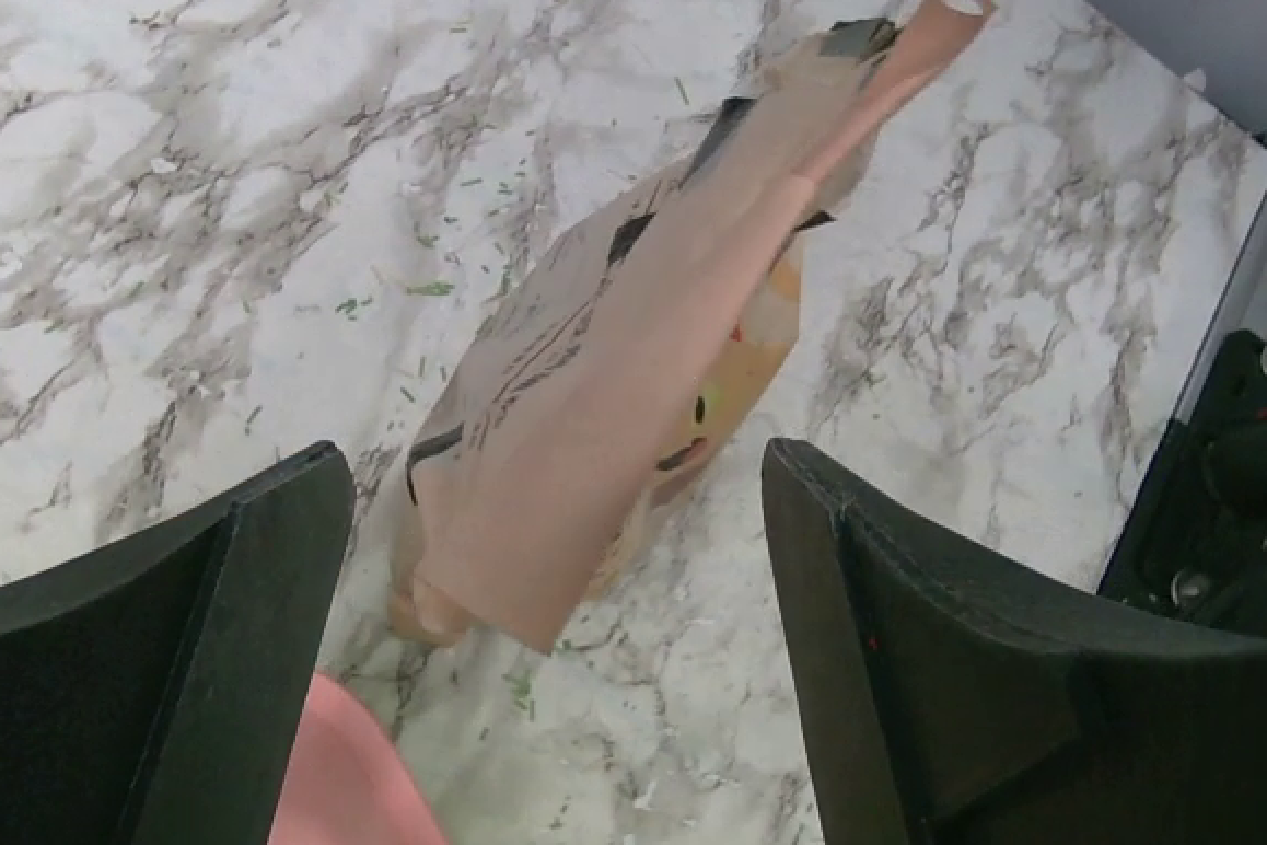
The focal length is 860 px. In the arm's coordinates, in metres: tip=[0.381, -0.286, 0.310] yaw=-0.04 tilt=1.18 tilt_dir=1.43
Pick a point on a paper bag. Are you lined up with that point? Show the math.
Paper bag: pixel (624, 362)
Going straight down, the gripper lands at: (534, 478)
Error right in the image ≈ 0.017 m
Error up in the image ≈ 0.023 m
Image right, in the arm's axes = (cos(yaw), sin(yaw)) = (cos(-0.04), sin(-0.04)) = (0.999, -0.040)
Image up, in the arm's axes = (-sin(yaw), cos(yaw)) = (0.040, 0.999)
Move = error right · image right + error up · image up = 0.017 · (0.999, -0.040) + 0.023 · (0.040, 0.999) = (0.018, 0.022) m
New position = tip + move = (0.381, -0.286) + (0.018, 0.022) = (0.399, -0.264) m
Distance to move = √(0.018² + 0.022²) = 0.028 m
Lined up (within 0.02 m)? 0.028 ≥ 0.02, so no
